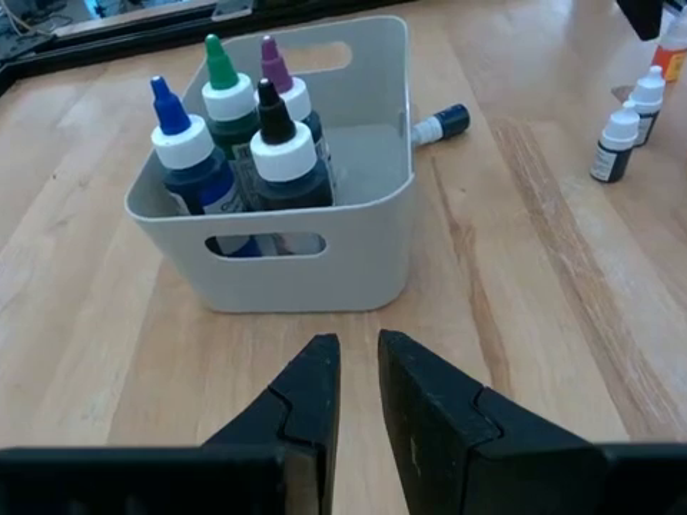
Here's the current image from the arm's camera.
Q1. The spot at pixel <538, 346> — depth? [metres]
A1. ~0.226 m

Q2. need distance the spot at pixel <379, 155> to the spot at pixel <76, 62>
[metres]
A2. ~0.465 m

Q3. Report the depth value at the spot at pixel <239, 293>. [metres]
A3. ~0.242 m

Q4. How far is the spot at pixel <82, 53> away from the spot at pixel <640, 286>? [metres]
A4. ~0.640 m

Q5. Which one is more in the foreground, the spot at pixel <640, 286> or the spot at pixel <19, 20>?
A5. the spot at pixel <640, 286>

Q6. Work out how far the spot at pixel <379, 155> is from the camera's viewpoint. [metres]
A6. ~0.343 m

